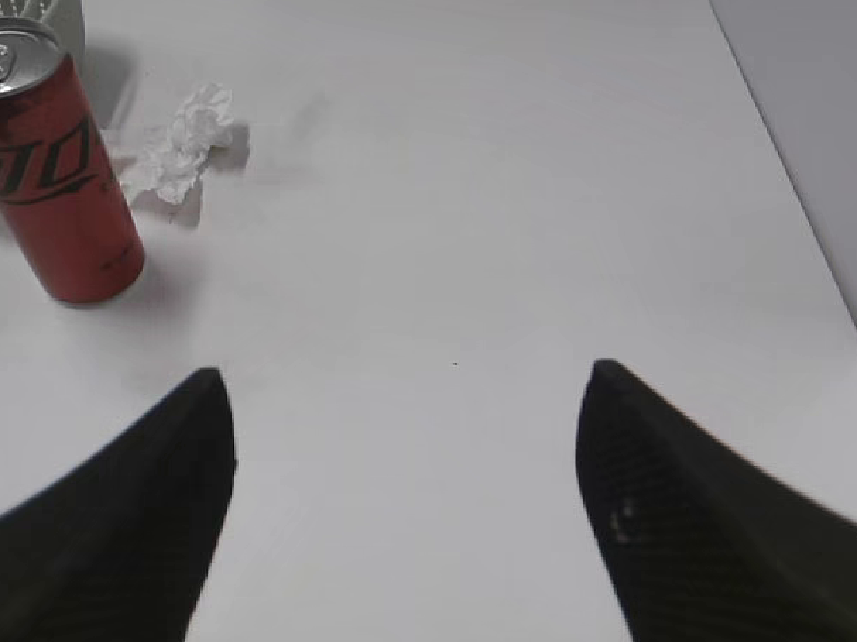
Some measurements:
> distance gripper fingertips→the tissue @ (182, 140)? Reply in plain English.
It measures 361 mm.
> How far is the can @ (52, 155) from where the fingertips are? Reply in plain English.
The fingertips are 250 mm from the can @ (52, 155).
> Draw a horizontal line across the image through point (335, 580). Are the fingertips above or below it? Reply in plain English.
The fingertips appear above point (335, 580) in the image.
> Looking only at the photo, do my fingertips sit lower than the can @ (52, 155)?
Yes.
